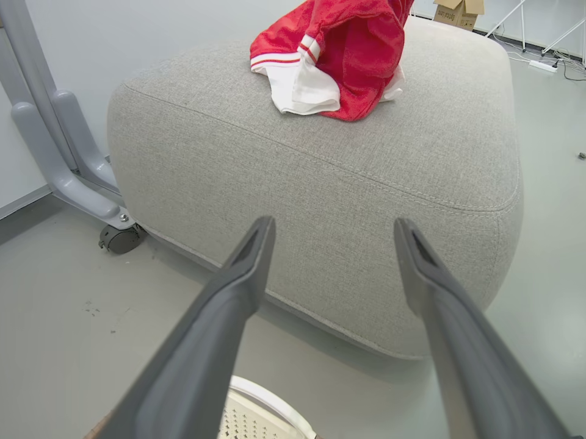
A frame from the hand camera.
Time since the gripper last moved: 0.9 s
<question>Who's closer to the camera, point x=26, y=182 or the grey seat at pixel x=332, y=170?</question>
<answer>grey seat at pixel x=332, y=170</answer>
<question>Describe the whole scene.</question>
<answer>A large grey upholstered seat stands on a smooth grey floor, with a crumpled red and white cloth item lying on it. Two dark gripper fingers reach in from the bottom, and part of a cream-coloured perforated container shows between them. A grey stand with a caster is on the left, and a cardboard box and thin white legs are in the background.</answer>
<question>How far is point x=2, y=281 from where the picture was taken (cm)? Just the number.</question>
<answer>53.5</answer>
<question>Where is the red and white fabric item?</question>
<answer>On top of the grey seat.</answer>
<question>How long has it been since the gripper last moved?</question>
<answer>It has been 0.9 s since the gripper last moved.</answer>
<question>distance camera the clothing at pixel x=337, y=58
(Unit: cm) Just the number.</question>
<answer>29.9</answer>
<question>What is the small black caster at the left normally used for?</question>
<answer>It lets the thing it is attached to roll across the floor.</answer>
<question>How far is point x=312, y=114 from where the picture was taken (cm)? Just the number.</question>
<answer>32.0</answer>
